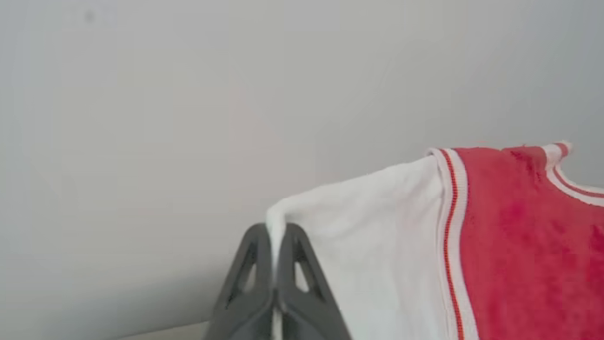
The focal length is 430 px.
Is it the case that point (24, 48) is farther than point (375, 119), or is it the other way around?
point (375, 119)

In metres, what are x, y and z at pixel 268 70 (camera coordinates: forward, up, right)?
(0.412, 0.097, -0.033)

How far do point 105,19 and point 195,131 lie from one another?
13.8cm

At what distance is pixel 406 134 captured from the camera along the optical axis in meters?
0.51

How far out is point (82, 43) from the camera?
352mm

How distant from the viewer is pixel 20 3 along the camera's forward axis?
1.050 ft

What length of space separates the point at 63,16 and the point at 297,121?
0.784ft

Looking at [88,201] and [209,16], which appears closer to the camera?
[209,16]

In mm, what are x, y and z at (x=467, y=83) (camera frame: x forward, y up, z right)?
(482, 97, 185)

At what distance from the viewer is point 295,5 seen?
1.232 ft

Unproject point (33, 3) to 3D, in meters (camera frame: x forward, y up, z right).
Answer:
(0.322, 0.132, -0.213)

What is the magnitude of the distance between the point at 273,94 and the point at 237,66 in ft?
0.16

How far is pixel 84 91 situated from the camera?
0.38 m

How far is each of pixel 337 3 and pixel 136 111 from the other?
216mm

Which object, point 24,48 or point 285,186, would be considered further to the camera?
point 285,186

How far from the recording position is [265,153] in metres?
0.48

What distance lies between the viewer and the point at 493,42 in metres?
0.45

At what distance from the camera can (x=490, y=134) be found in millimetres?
549

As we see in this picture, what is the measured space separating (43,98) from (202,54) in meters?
0.15

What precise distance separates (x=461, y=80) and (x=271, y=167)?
9.23 inches

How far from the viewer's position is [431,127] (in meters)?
0.52
